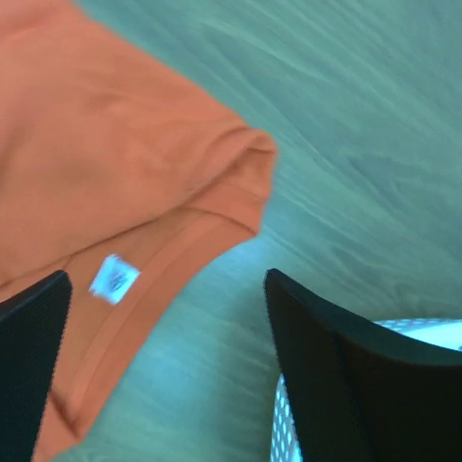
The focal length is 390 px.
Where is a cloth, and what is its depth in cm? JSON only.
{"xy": [34, 147], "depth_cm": 23.6}
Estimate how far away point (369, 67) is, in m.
0.267
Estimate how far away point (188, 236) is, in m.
0.256
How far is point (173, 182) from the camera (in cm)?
24.7
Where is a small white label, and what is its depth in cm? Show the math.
Pixel: (115, 278)
Opposite edges: (102, 296), (125, 262)
Size in pixels = √((125 − 102)² + (296 − 262)²) = 41 px
Physical size ≈ 2.7 cm
Distance = focal length × physical size / size in pixels = 390 × 2.7 / 41 = 25.7 cm
